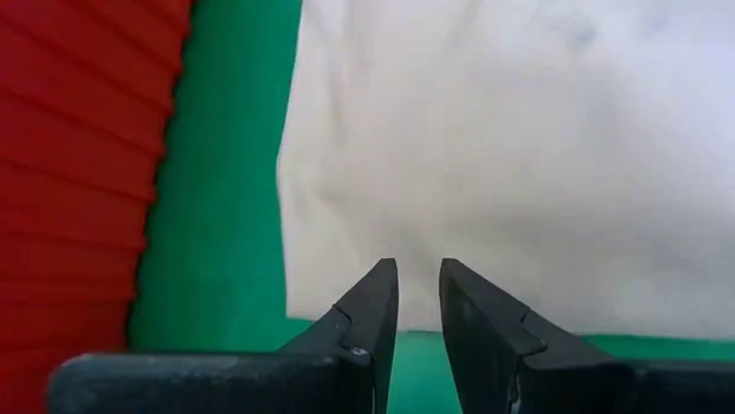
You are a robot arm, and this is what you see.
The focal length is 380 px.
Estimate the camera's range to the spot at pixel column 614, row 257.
approx. 14.4 cm
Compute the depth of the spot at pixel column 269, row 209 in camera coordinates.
approx. 21.7 cm
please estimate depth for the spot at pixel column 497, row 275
approx. 15.9 cm
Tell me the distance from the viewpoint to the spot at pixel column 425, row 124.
approx. 18.8 cm
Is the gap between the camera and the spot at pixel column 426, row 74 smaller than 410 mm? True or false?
true
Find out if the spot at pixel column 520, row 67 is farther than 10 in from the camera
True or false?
false
